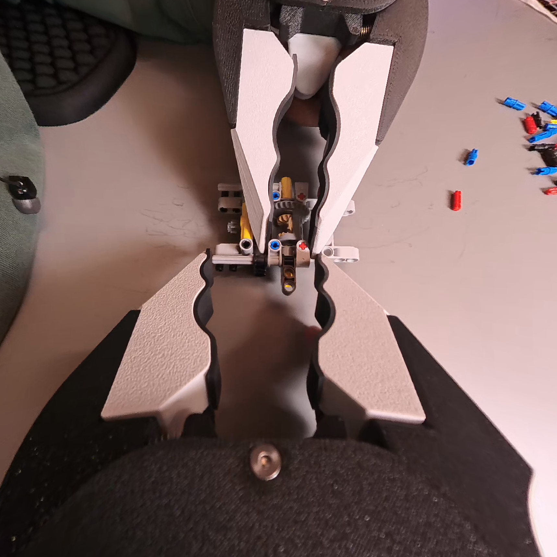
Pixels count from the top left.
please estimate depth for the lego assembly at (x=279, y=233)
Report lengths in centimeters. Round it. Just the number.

16

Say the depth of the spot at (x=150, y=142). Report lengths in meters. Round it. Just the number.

0.20

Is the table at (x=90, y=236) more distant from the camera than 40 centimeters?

no

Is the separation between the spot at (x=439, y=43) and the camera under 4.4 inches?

no

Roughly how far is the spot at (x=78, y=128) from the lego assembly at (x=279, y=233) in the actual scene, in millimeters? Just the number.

195

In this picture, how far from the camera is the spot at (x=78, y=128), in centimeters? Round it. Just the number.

21

